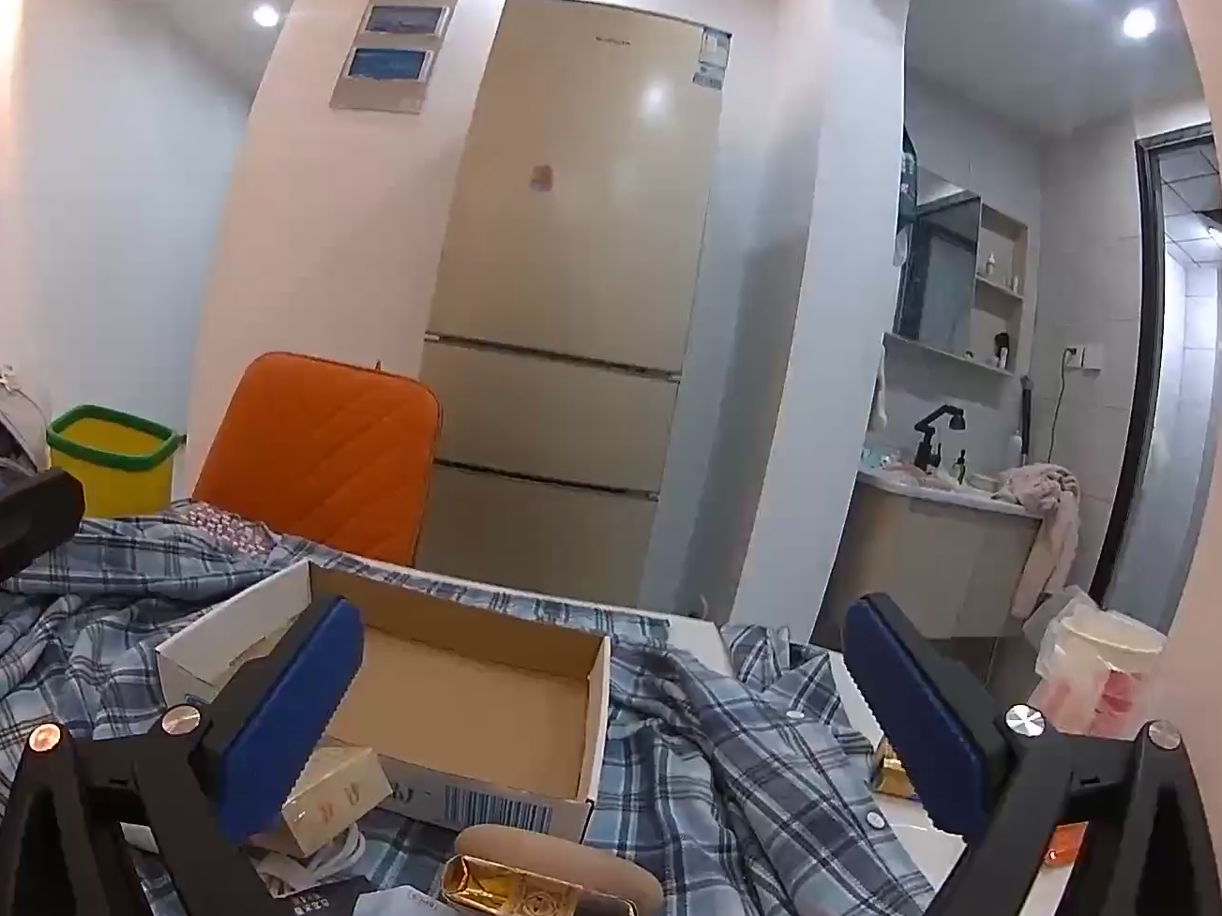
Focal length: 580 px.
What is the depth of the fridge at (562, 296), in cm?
115.8
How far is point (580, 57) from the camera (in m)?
1.050
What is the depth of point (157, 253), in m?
2.372
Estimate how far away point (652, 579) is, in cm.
174.1
